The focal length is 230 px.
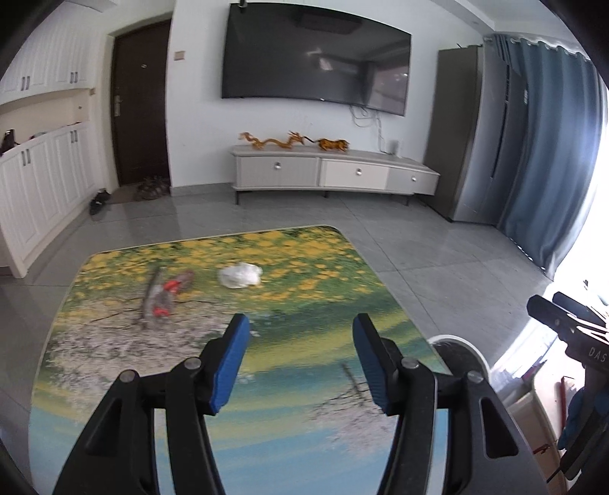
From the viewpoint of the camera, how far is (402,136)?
187.6 centimetres

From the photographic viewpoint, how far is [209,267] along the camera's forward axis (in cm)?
38.4

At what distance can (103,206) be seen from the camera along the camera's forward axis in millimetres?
1660

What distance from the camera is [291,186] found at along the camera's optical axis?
66.72 inches

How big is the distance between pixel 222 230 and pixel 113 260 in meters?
1.017

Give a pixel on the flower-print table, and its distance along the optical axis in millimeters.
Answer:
(304, 259), 421 millimeters

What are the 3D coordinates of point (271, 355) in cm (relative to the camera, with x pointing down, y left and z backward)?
(11.8, 3.5, -25.9)

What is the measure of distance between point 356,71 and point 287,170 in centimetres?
105.6

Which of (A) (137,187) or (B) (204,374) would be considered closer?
(B) (204,374)

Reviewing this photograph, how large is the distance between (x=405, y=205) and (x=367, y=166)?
0.606 meters

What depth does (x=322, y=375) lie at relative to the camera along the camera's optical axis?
0.240 meters

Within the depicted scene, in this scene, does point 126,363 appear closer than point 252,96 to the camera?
Yes

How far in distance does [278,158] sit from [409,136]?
134.8cm

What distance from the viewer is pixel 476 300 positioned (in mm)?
1009

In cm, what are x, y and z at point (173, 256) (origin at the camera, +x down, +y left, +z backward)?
(0.0, 24.5, -40.1)

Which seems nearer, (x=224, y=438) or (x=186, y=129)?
(x=224, y=438)

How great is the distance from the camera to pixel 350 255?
437 mm

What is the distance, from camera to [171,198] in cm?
176.1

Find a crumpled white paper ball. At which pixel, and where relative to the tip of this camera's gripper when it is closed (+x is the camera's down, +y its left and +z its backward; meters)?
(240, 274), offset (-0.008, 0.088, -0.202)
